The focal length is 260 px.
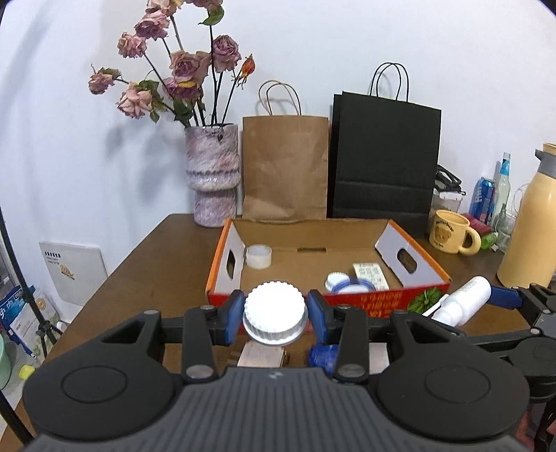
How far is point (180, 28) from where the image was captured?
1.640 ft

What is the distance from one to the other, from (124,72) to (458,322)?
2.888ft

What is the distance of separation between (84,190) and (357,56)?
3.087ft

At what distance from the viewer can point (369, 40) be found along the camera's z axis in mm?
502

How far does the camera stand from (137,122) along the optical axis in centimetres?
62.0

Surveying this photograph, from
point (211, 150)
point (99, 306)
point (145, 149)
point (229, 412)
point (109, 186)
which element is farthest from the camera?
point (109, 186)

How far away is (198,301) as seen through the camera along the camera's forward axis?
374 mm

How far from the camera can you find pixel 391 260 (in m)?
0.463

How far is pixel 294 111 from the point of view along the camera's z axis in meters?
0.602

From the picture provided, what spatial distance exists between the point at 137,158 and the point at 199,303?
1.736ft

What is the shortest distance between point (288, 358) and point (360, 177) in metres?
0.423

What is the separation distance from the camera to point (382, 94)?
56.8cm

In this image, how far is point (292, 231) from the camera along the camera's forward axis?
0.508 m

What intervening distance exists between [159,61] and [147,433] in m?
0.774

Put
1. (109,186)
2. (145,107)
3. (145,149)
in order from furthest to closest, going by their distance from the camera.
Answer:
(109,186) → (145,149) → (145,107)

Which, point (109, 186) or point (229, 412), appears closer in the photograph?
point (229, 412)

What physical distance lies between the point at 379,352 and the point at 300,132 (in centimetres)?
49.1

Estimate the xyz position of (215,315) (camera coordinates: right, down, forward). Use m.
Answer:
(-0.027, 0.036, 0.106)

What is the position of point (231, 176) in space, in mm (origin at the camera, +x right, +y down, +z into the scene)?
(-102, -128, 580)

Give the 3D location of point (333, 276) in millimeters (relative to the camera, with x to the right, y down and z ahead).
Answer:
(94, 72, 414)

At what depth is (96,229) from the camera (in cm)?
77.3

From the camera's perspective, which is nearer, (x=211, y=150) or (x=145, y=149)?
(x=211, y=150)

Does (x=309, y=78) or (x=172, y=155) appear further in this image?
(x=172, y=155)
